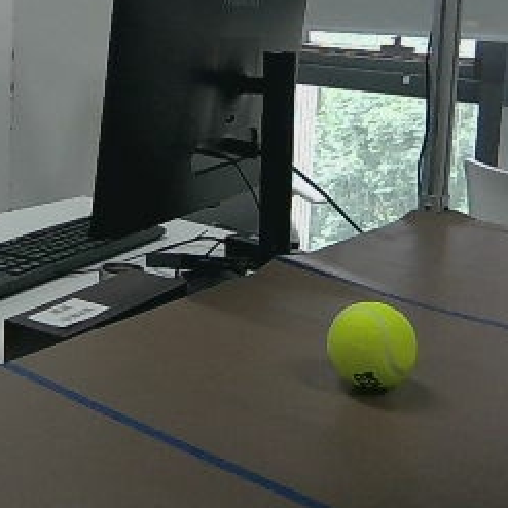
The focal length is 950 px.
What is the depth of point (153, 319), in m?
0.882
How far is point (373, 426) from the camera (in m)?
0.689
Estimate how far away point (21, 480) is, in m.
0.597
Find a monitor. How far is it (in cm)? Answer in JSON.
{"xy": [198, 29], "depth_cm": 112.8}
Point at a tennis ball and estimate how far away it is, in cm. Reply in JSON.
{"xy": [371, 338], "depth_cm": 73.8}
